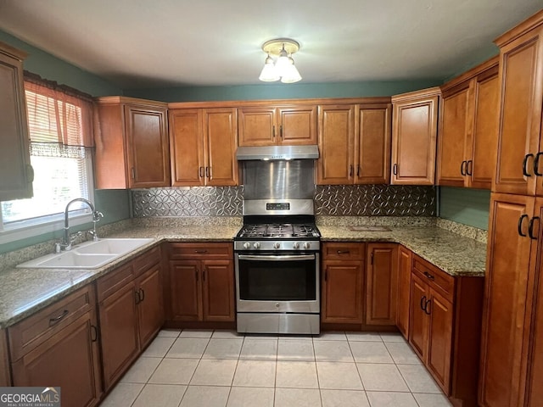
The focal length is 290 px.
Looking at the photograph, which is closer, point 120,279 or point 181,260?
point 120,279

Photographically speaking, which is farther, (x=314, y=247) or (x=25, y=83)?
(x=314, y=247)

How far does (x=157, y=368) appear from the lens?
2.24m

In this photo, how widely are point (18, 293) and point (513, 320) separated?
8.25 feet

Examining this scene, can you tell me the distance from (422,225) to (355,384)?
1.81m

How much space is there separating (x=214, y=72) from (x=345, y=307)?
8.33 feet

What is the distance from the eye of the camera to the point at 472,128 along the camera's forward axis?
2.07m

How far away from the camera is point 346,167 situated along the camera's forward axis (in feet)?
9.58

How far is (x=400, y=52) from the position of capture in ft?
7.57

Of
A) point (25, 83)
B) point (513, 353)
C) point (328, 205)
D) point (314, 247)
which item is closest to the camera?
point (513, 353)

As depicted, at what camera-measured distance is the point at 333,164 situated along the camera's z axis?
2.92m

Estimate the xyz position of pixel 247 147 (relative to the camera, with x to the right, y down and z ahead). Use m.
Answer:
(-0.25, -0.57, 2.93)

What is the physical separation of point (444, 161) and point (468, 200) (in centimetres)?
46

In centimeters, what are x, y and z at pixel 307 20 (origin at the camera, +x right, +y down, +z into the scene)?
(22, -113, 178)

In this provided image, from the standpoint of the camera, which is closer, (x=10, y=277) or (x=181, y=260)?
(x=10, y=277)

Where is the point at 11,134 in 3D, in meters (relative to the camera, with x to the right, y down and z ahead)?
(-1.36, -0.36, 1.50)

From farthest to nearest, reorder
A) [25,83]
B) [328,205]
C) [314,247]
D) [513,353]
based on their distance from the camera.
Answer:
1. [328,205]
2. [314,247]
3. [25,83]
4. [513,353]

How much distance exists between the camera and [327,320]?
2705mm

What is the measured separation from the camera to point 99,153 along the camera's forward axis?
8.85ft

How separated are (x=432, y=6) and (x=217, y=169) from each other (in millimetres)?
2145

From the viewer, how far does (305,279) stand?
2.65 meters

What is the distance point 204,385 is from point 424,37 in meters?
2.93

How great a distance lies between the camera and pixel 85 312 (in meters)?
1.70
